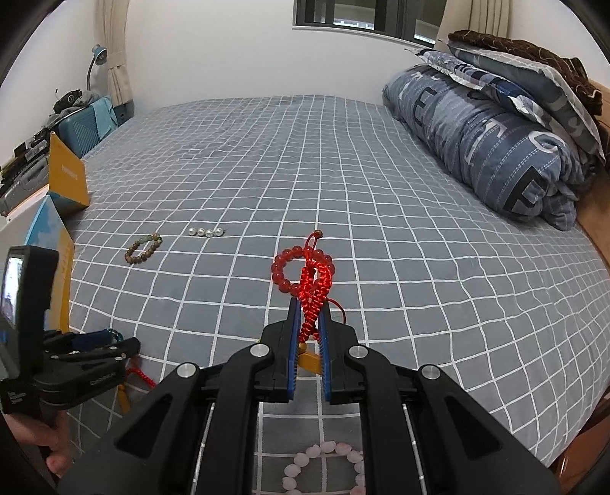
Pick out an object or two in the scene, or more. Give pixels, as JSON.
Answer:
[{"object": "red braided cord bracelet", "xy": [315, 289]}]

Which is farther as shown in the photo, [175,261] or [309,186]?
[309,186]

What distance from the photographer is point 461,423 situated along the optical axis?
0.136 feet

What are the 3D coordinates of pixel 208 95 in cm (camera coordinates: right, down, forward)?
(-53.2, -79.3, 94.6)

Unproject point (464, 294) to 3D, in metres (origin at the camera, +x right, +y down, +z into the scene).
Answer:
(0.199, 0.061, 0.252)

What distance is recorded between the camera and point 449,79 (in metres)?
0.540

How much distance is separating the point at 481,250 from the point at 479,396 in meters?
0.234

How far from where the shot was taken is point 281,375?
0.066 metres

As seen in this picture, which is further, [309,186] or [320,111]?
[320,111]

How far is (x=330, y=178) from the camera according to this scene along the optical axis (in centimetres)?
48.5

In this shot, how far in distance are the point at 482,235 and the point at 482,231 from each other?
14mm

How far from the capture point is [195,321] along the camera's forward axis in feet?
0.707

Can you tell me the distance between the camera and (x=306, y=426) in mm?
152

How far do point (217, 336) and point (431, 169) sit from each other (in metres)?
0.665

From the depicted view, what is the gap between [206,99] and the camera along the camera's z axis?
0.961 m

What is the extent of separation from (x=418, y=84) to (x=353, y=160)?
19.21 inches

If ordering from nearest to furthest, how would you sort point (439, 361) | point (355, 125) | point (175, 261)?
point (439, 361), point (175, 261), point (355, 125)

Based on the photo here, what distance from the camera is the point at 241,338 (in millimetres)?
209
